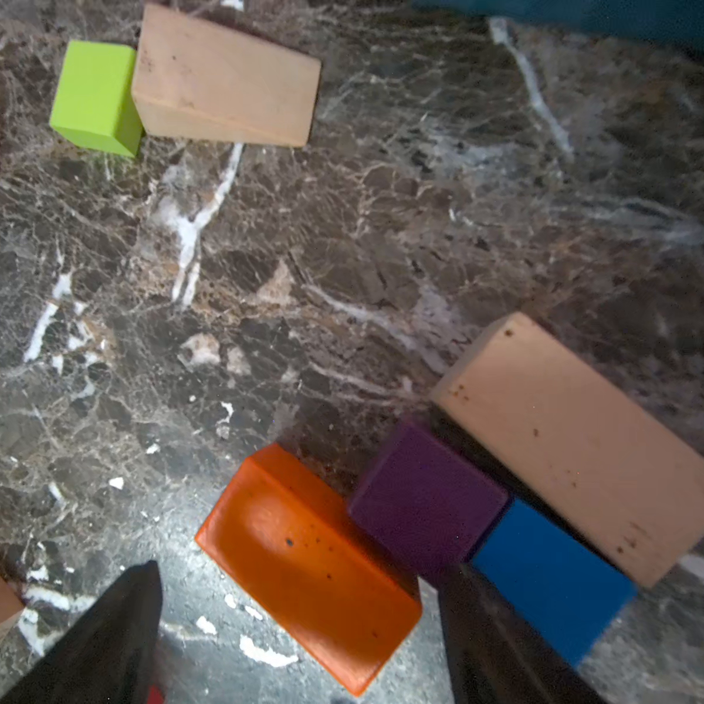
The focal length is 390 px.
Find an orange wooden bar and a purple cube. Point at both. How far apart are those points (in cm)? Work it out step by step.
Orange wooden bar: at (281, 536), depth ≈ 11.1 cm
Purple cube: at (426, 504), depth ≈ 10.2 cm
Difference in the image plane ≈ 3.9 cm
Depth difference = 11.1 − 10.2 = 0.9 cm
Total distance = √(difference in the image plane² + depth difference²) = √(3.9² + 0.9²) = 4.0 cm
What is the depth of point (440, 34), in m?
0.130
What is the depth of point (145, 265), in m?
0.153
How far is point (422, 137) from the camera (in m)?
0.130
